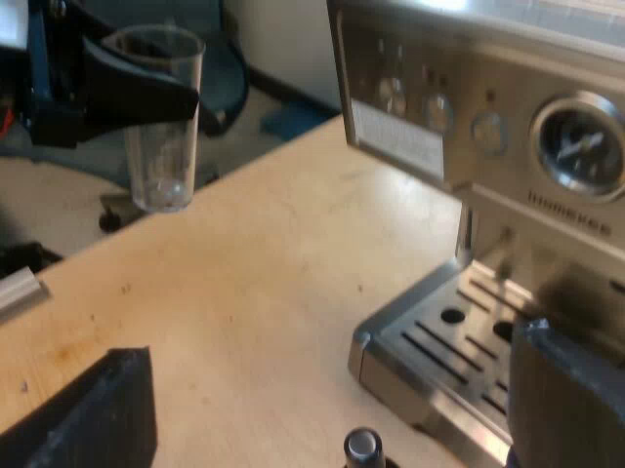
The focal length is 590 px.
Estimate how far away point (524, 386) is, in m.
0.102
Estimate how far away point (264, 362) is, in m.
0.534
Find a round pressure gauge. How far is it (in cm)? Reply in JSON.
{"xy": [582, 146], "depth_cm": 22.6}
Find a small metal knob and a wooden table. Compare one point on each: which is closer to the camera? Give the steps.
Small metal knob: pixel (363, 447), depth: about 38.1 cm
Wooden table: pixel (244, 292), depth: about 60.5 cm
Depths: 38.1 < 60.5
Answer: small metal knob
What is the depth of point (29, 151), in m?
1.496
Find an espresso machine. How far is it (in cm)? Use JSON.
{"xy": [488, 117], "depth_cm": 25.3}
